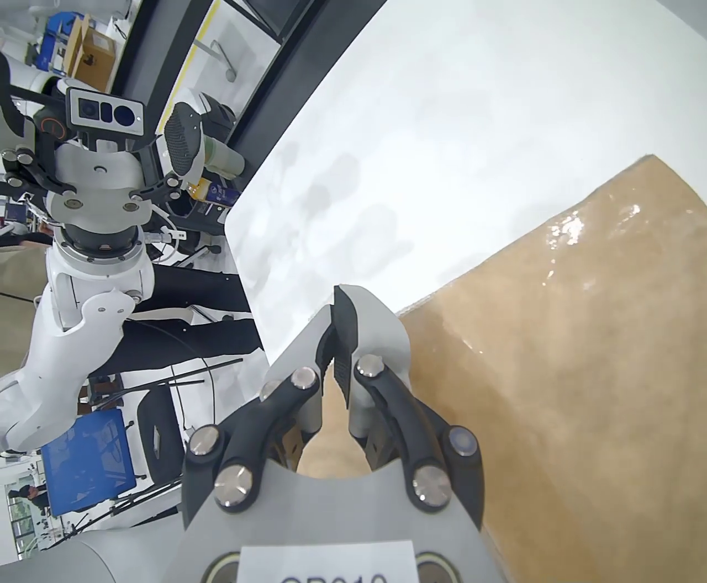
pixel (502, 244) depth: 246 millimeters
depth of pixel (392, 35): 312 millimeters
depth to pixel (53, 392): 343 millimeters
true distance pixel (401, 201) to pixel (599, 257): 249 millimeters
nearer to lens (pixel (401, 201) / pixel (265, 172)): pixel (401, 201)
